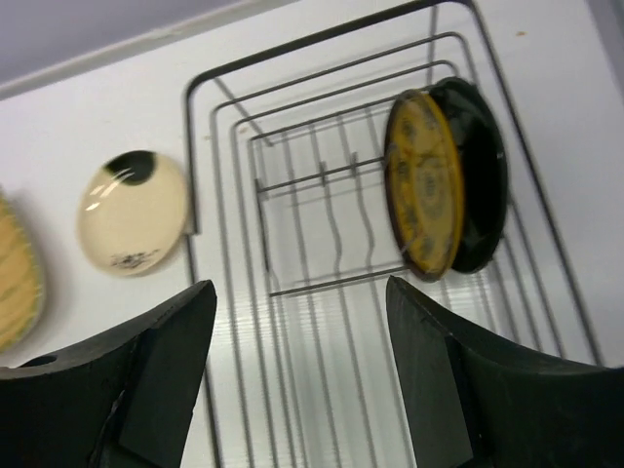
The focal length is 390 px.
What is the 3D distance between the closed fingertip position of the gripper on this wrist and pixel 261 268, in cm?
26.3

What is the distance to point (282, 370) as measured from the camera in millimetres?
378

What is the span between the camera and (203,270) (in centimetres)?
42.4

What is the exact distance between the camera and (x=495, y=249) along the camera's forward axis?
252mm

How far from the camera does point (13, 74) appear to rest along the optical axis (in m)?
0.571

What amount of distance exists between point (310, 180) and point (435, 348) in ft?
1.106

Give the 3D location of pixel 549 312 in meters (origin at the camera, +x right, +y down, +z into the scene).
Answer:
(0.201, 0.065, 0.326)

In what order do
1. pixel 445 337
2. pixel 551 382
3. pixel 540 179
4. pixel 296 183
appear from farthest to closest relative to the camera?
pixel 296 183 → pixel 540 179 → pixel 445 337 → pixel 551 382

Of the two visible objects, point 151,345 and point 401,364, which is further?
point 401,364

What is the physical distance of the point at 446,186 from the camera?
27.2cm

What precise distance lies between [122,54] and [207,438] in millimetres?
510

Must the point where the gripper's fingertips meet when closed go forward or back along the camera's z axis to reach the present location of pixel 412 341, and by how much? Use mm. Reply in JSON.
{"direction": "back", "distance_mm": 39}

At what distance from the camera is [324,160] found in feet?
1.363

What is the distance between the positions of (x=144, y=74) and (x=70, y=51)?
136 mm

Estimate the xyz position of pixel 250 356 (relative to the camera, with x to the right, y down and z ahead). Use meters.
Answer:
(-0.065, 0.121, 0.390)

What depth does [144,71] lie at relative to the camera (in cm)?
51.1

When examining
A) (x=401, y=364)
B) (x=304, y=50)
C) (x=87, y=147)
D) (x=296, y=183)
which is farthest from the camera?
(x=87, y=147)

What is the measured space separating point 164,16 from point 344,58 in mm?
264

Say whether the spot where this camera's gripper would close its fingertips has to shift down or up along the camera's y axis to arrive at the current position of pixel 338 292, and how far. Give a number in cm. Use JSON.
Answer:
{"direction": "down", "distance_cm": 3.5}

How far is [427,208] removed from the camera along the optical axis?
12.36 inches

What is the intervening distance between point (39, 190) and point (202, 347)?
515 mm

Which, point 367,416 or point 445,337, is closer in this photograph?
point 445,337

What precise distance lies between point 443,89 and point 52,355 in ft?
0.928

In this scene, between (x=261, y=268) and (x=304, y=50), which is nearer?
(x=261, y=268)

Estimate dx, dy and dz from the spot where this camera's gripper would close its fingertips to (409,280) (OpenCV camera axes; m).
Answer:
(0.096, 0.022, 0.217)

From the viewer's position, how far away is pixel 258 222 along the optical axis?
419 mm

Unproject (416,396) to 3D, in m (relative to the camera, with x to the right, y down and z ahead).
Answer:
(0.029, 0.044, 0.106)
